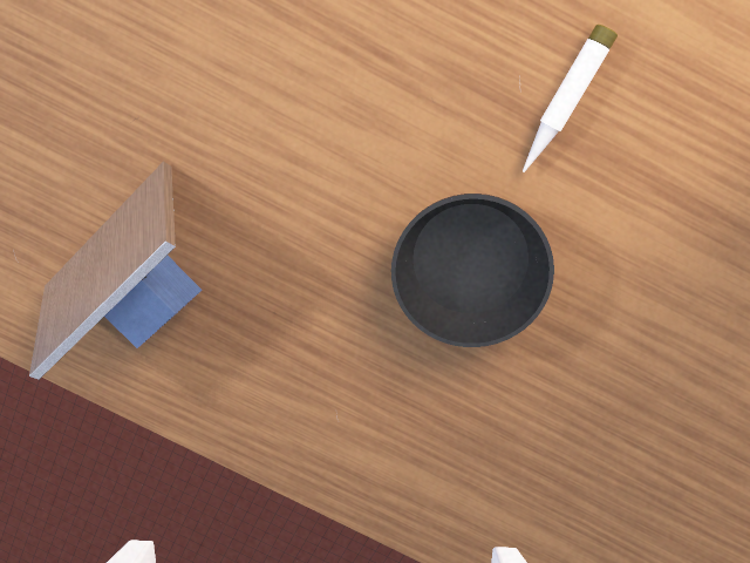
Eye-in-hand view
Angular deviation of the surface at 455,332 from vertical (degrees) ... 14
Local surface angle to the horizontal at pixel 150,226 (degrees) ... 57
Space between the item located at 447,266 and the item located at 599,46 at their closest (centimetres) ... 2.7
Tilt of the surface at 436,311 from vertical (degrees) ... 24
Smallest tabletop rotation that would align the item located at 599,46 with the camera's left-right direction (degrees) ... 64
